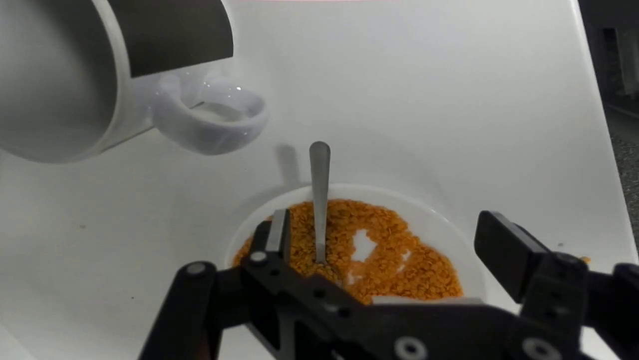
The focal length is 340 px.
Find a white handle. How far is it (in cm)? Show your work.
Location: (211, 133)
Edges: (156, 97), (261, 131)
Size in the image = sqrt((261 - 156)^2 + (131 - 97)^2) = 110 px
Actual size ≈ 5.0 cm
Depth = focal length * actual size / size in the image = 340 * 5.0 / 110 = 15.5 cm
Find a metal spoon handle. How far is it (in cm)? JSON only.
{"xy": [320, 150], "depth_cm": 21.4}
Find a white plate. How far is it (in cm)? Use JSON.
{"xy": [429, 225], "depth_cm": 22.9}
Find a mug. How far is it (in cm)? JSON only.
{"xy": [116, 64], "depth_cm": 12.0}
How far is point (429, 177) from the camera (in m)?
0.215
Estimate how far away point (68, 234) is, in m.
0.295
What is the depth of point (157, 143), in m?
0.241
